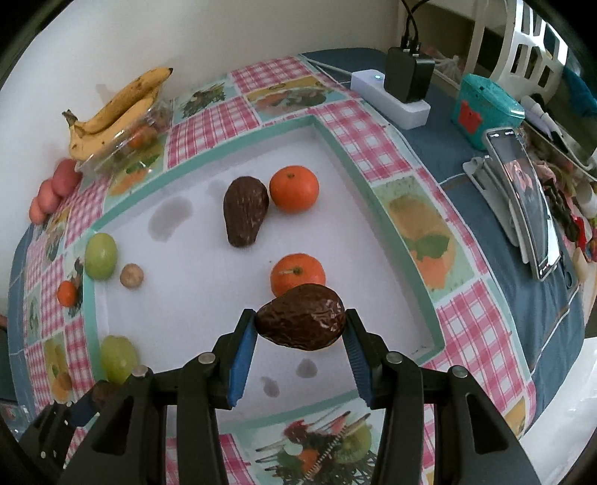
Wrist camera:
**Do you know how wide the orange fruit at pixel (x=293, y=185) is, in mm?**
The orange fruit at pixel (x=293, y=185): about 38 millimeters.

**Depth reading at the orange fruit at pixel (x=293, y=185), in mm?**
The orange fruit at pixel (x=293, y=185) sits about 163 millimeters away.

